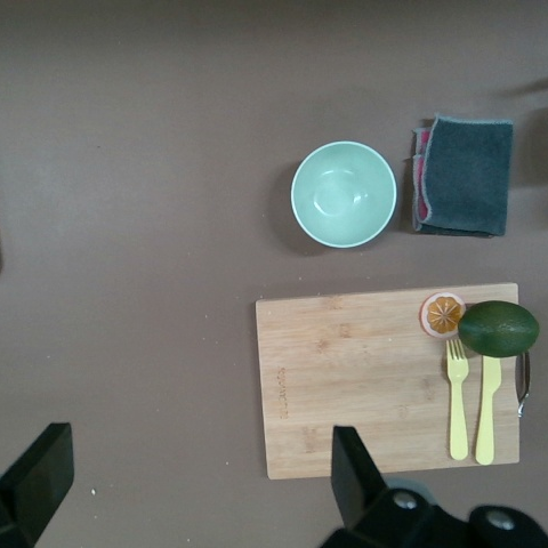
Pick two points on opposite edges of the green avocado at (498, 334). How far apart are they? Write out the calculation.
Physical size ≈ 6.4 cm
Edges: (498, 300), (498, 356)
Size in the image = 356 − 300 = 56 px
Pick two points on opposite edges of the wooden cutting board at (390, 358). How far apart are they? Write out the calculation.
Physical size ≈ 23.8 cm
Edges: (386, 292), (398, 471)
Size in the image = √((398 − 386)² + (471 − 292)²) = 179 px
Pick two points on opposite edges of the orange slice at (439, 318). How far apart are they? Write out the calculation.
Physical size ≈ 5.7 cm
Edges: (434, 336), (448, 293)
Size in the image = √((448 − 434)² + (336 − 293)²) = 45 px
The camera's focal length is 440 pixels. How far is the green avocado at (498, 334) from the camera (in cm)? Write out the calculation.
Depth = focal length × physical size ÷ size in the image = 440 × 6.4 ÷ 56 = 50.3 cm
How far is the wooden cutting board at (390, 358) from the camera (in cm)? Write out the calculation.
Depth = focal length × physical size ÷ size in the image = 440 × 23.8 ÷ 179 = 58.5 cm
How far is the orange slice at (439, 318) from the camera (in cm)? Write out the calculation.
Depth = focal length × physical size ÷ size in the image = 440 × 5.7 ÷ 45 = 55.7 cm
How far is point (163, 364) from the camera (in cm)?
58.0
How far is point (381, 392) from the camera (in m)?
0.56
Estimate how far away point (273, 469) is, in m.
0.58
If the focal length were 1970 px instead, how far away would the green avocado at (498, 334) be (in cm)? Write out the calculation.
Depth = focal length × physical size ÷ size in the image = 1970 × 6.4 ÷ 56 = 225.1 cm
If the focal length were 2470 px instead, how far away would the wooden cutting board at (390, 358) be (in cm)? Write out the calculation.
Depth = focal length × physical size ÷ size in the image = 2470 × 23.8 ÷ 179 = 328.4 cm
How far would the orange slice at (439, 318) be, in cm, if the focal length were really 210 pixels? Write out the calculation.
Depth = focal length × physical size ÷ size in the image = 210 × 5.7 ÷ 45 = 26.6 cm
